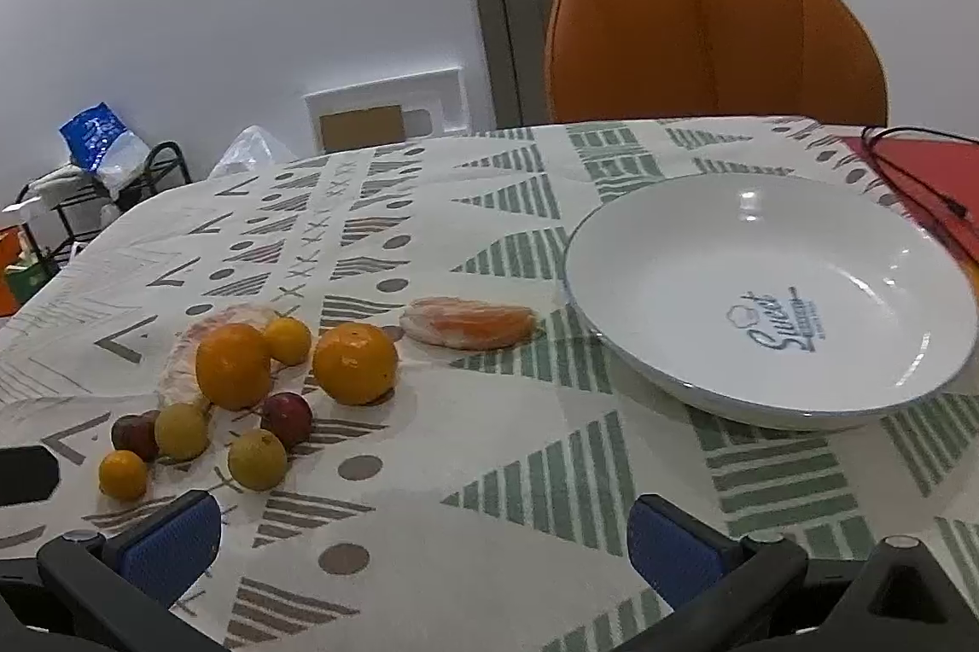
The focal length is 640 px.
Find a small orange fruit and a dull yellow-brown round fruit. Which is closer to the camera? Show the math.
Small orange fruit: pixel (357, 357), depth: about 28.2 cm
Dull yellow-brown round fruit: pixel (257, 461), depth: about 25.2 cm
Depths: 25.2 < 28.2
Closer: dull yellow-brown round fruit
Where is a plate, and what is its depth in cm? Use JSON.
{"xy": [774, 299], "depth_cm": 28.9}
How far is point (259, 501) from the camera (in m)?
0.26
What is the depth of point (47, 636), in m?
0.06
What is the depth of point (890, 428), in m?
0.21
